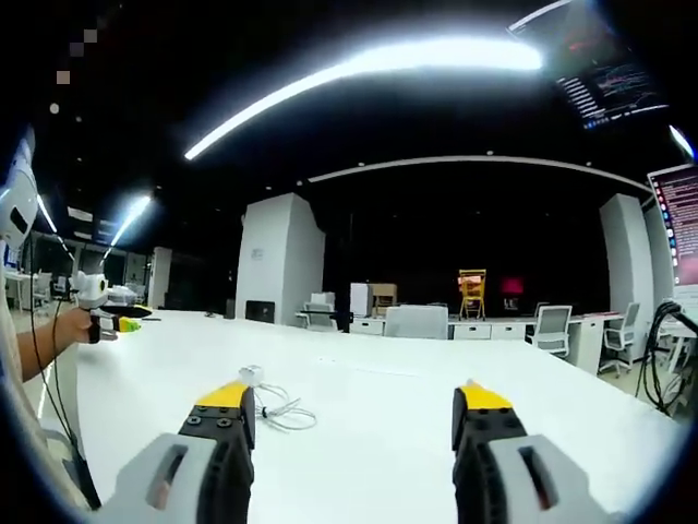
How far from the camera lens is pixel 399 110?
1831 mm

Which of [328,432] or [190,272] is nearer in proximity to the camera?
[328,432]

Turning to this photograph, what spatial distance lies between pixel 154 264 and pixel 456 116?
19.552 feet

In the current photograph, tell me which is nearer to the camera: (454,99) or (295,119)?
(454,99)

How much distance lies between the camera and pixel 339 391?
0.384 metres

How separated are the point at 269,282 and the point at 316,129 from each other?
2079 millimetres

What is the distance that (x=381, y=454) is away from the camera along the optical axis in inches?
7.43

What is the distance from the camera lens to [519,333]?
1824mm

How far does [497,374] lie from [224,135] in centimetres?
290.9

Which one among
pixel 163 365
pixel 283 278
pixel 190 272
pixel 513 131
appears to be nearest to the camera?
pixel 163 365

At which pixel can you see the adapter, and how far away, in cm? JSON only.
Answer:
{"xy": [252, 373], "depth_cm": 36.0}

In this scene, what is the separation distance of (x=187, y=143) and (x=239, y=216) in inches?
77.17

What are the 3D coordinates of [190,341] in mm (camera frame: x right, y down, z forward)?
(-539, 214, 610)

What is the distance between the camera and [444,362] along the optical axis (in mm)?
591

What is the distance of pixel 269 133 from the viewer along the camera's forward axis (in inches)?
83.64

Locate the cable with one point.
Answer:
(286, 414)

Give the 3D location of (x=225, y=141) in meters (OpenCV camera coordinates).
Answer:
(-1.529, -1.630, 2.121)

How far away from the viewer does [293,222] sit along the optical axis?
323.0 centimetres

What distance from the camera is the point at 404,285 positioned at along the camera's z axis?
3946mm
